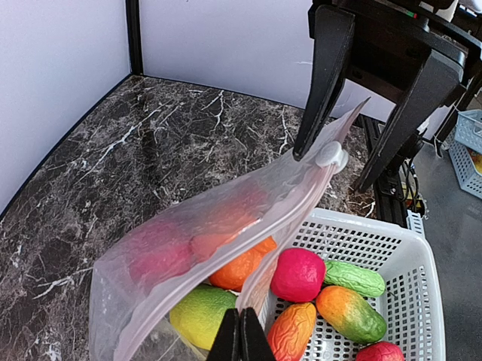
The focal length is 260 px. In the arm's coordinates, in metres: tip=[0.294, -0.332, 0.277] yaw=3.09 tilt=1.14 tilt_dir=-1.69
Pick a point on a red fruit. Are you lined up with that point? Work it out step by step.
Red fruit: at (382, 351)
Going straight down, the gripper lands at: (215, 352)
Error right in the picture ≈ 0.208 m
Error up in the picture ≈ -0.026 m
Picture right, in the arm's axes = (cos(yaw), sin(yaw)) = (cos(3.09), sin(3.09)) = (-0.999, 0.052)
Picture up, in the arm's axes = (-sin(yaw), cos(yaw)) = (-0.052, -0.999)
Move = error right × picture right + error up × picture up = 0.208 × (-0.999, 0.052) + (-0.026) × (-0.052, -0.999) = (-0.206, 0.037) m
New position = tip + move = (0.294, -0.332) + (-0.206, 0.037) = (0.088, -0.295) m
Length of the move = √((-0.206)² + 0.037²) = 0.209 m
Lined up (within 0.02 m)? 0.209 ≥ 0.02, so no
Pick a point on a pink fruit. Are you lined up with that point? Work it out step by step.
Pink fruit: at (300, 272)
Going straight down, the gripper lands at: (215, 352)
Error right in the picture ≈ 0.098 m
Error up in the picture ≈ 0.090 m
Picture right, in the arm's axes = (cos(yaw), sin(yaw)) = (cos(3.09), sin(3.09)) = (-0.999, 0.052)
Picture up, in the arm's axes = (-sin(yaw), cos(yaw)) = (-0.052, -0.999)
Move = error right × picture right + error up × picture up = 0.098 × (-0.999, 0.052) + 0.090 × (-0.052, -0.999) = (-0.103, -0.085) m
New position = tip + move = (0.294, -0.332) + (-0.103, -0.085) = (0.191, -0.417) m
Length of the move = √((-0.103)² + (-0.085)²) = 0.134 m
Lined up (within 0.02 m)? 0.134 ≥ 0.02, so no
